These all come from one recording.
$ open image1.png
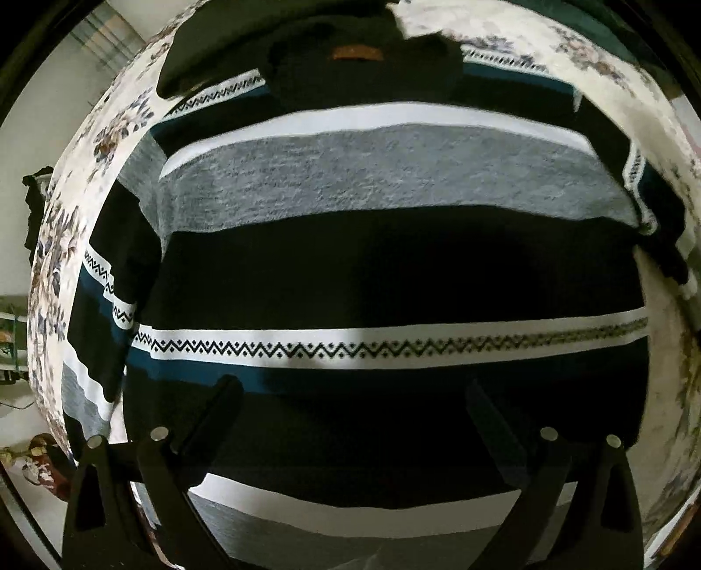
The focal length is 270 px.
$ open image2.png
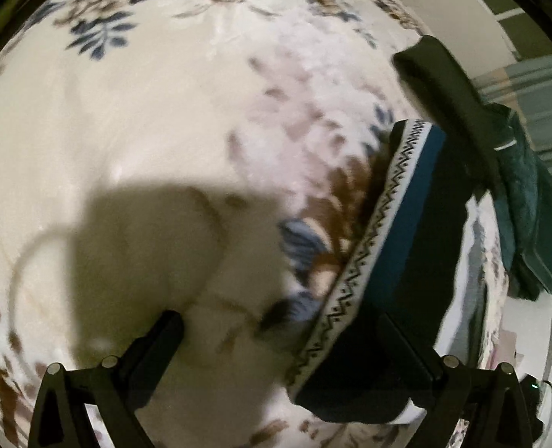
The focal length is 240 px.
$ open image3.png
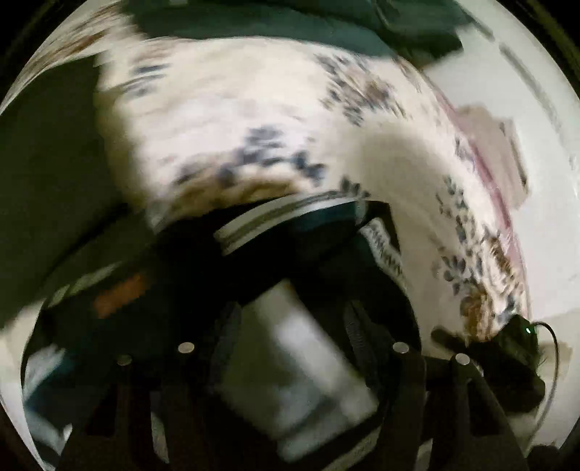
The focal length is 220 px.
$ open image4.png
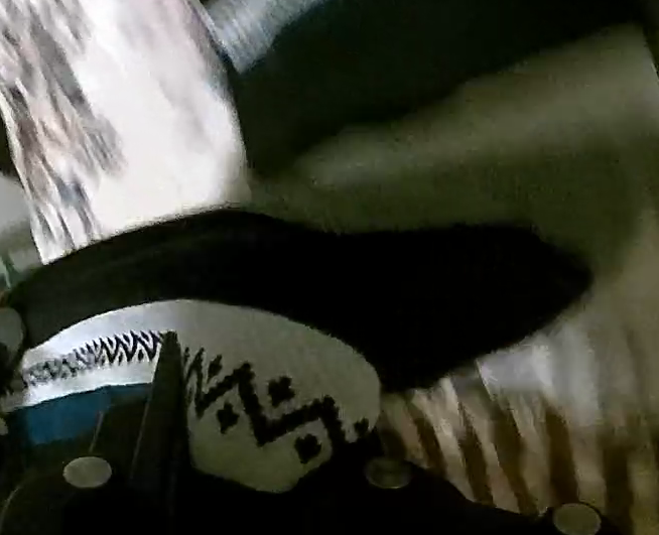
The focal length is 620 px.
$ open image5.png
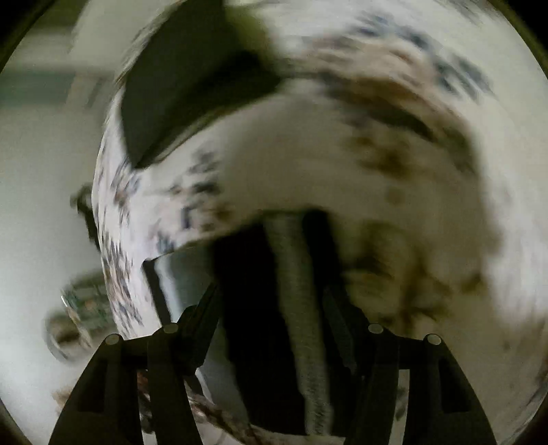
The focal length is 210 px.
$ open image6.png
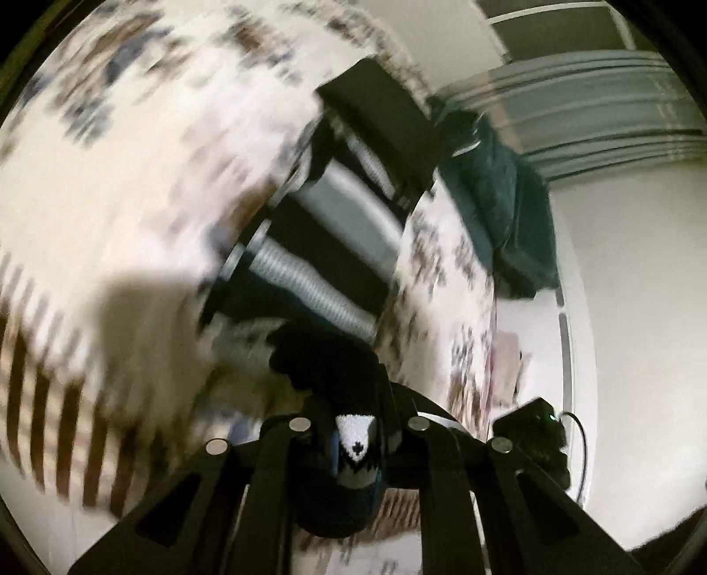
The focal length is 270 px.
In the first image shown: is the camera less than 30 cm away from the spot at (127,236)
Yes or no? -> yes
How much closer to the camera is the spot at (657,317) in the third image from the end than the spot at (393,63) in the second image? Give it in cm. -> 7.8 cm
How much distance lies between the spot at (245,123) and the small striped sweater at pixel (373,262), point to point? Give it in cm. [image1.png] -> ~15.7 cm
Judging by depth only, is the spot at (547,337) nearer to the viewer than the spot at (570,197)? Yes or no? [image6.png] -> yes
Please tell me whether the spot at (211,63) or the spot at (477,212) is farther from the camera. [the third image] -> the spot at (477,212)
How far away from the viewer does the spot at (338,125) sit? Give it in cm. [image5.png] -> ~16.4 cm
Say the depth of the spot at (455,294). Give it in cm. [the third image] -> ~25.7 cm
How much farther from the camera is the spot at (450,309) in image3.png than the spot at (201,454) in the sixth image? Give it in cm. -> 18.5 cm
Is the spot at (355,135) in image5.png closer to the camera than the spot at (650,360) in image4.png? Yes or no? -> yes
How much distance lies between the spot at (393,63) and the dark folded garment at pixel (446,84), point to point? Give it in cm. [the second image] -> ~9.3 cm
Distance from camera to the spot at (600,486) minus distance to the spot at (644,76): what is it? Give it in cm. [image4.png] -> ~6.6 cm
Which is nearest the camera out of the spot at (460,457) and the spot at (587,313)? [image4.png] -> the spot at (587,313)
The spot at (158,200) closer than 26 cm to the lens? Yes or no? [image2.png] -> yes
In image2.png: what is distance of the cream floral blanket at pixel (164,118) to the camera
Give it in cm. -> ~11.4 cm
